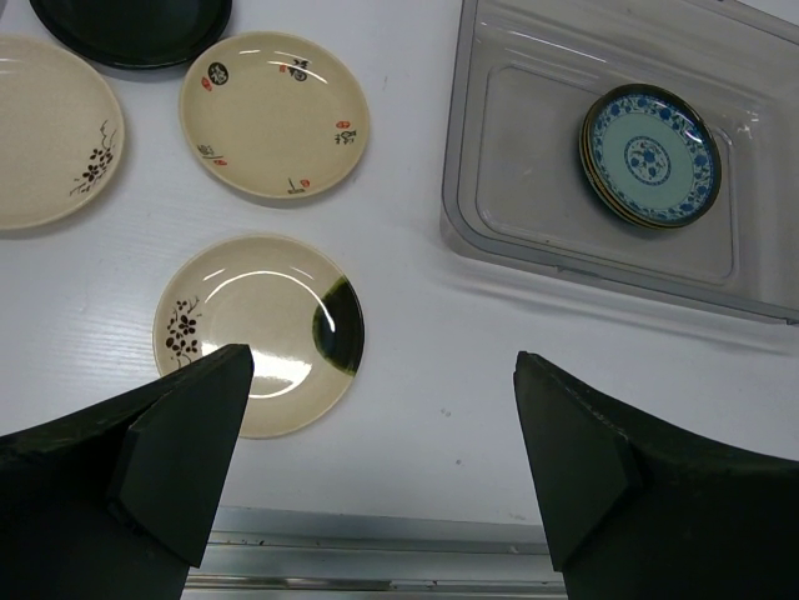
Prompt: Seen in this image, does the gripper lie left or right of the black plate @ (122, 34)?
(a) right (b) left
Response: (a)

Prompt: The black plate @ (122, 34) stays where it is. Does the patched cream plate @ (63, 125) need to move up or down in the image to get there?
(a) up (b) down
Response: (a)

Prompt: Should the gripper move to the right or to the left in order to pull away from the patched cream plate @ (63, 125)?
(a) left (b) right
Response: (b)

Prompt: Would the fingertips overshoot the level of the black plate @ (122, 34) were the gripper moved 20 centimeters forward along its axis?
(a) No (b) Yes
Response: (a)

